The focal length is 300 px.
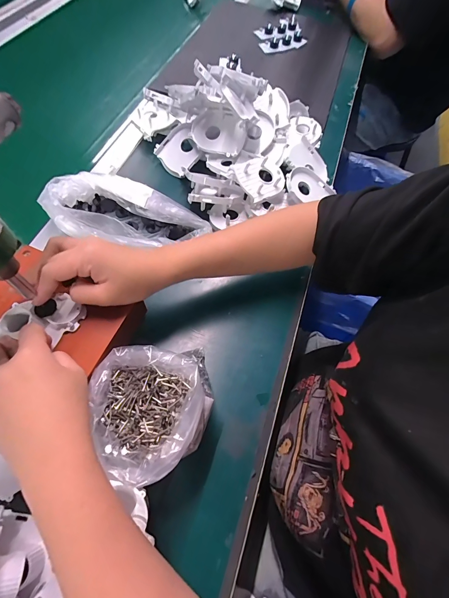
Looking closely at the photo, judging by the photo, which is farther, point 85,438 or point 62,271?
point 62,271

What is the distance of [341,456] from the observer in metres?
0.228

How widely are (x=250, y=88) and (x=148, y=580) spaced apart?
569mm

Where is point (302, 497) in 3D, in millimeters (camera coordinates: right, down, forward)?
(77, 195, 293)

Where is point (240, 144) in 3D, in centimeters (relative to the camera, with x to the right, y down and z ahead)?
(2.6, -24.1, 46.7)

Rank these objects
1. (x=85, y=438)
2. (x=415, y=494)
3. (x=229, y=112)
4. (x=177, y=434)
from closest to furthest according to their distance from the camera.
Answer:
(x=415, y=494) → (x=85, y=438) → (x=177, y=434) → (x=229, y=112)

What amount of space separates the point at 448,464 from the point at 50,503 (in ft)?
0.787

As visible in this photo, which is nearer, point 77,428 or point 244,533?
point 77,428

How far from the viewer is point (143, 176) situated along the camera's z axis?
1.737 feet

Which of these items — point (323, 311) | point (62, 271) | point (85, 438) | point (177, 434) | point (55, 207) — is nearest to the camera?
point (85, 438)

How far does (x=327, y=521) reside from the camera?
0.839 ft

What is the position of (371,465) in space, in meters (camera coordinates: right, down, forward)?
(0.099, 0.112, 0.201)

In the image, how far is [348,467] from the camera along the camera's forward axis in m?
0.215

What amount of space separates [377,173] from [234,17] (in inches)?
21.82

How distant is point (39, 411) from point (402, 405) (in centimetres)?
24.5

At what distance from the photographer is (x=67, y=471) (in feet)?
0.642

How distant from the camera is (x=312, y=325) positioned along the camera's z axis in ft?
2.272

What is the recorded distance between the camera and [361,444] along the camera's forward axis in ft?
0.691

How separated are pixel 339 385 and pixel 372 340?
45 millimetres

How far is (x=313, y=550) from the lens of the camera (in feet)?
0.827

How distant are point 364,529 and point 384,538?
1.3cm

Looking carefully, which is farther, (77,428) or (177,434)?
(177,434)

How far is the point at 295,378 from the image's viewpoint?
0.478 metres
